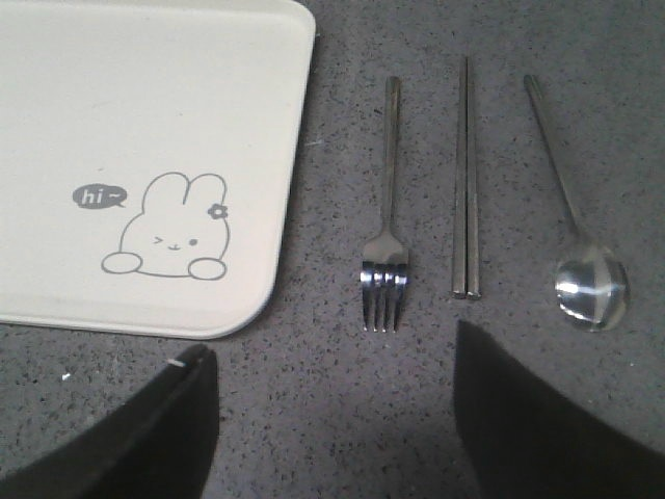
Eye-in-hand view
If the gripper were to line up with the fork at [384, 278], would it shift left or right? Right, that's it.
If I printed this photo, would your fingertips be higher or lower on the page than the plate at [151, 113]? The fingertips are lower in the photo.
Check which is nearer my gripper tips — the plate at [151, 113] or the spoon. The spoon sits closer.
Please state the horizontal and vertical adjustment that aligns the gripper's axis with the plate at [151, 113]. The gripper should go 12.2 centimeters to the left and 2.8 centimeters up.
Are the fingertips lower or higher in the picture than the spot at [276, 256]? In the picture, the fingertips appear lower than the spot at [276, 256].
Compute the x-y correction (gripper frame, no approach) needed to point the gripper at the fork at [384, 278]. The sideways and vertical offset from the gripper's axis to the fork at [384, 278] is 2.5 centimeters to the right and 4.3 centimeters down.
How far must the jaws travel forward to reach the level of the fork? 14.6 centimeters along the approach axis.
